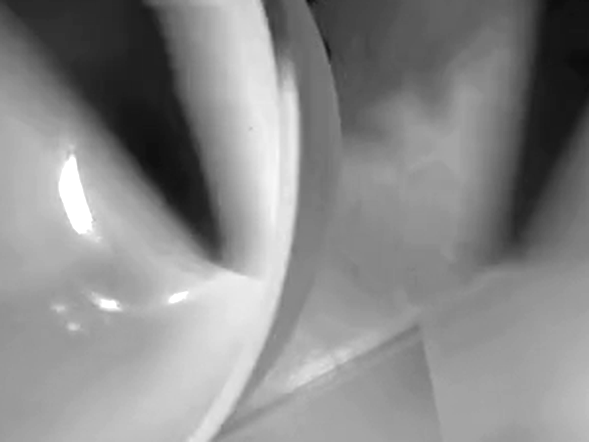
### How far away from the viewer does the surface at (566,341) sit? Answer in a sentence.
In this image, the depth of the surface at (566,341) is roughly 415 millimetres.

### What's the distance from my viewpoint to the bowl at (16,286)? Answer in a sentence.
The bowl at (16,286) has a depth from the camera of 197 millimetres.

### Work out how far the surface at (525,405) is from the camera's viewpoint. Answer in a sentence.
From the look of it, the surface at (525,405) is 371 millimetres from the camera.

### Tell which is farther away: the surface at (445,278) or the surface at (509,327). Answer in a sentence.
Comparing the surface at (445,278) with the surface at (509,327), the object at greater depth is the surface at (445,278).

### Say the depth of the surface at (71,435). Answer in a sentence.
From where the picture was taken, the surface at (71,435) is about 167 millimetres away.

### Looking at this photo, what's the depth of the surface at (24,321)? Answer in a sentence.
The camera is separated from the surface at (24,321) by 193 millimetres.

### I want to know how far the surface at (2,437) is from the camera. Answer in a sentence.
Looking through the camera, the surface at (2,437) is about 168 millimetres away.

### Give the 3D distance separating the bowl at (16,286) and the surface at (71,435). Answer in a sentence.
The Euclidean distance from the bowl at (16,286) to the surface at (71,435) measures 51 millimetres.

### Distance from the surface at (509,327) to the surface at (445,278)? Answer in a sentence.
The distance separating the surface at (445,278) and the surface at (509,327) is roughly 229 millimetres.

